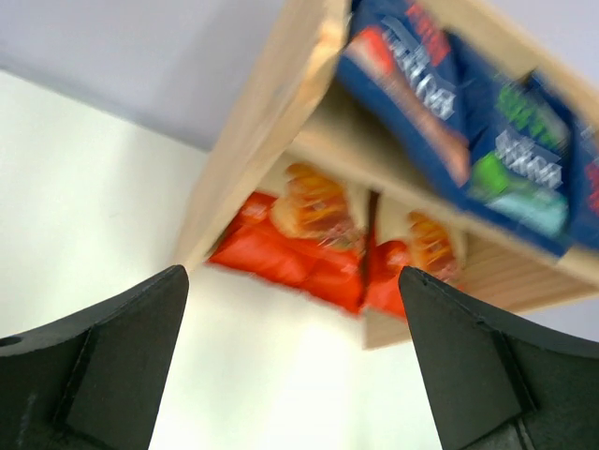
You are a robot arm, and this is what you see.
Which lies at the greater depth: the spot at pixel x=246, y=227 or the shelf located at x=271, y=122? Between the spot at pixel x=246, y=227 and the shelf located at x=271, y=122, the one lying at greater depth is the spot at pixel x=246, y=227.
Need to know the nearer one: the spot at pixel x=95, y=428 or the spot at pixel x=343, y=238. Weighing the spot at pixel x=95, y=428 against the spot at pixel x=343, y=238 for camera distance, the nearer is the spot at pixel x=95, y=428.
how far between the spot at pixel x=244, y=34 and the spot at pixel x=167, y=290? The vector from the spot at pixel x=244, y=34 to the spot at pixel x=167, y=290 has a length of 475 millimeters.
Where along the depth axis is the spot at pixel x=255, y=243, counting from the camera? The camera depth at the spot at pixel x=255, y=243 is 379 millimeters.
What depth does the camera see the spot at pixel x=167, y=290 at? The depth of the spot at pixel x=167, y=290 is 124 millimeters.
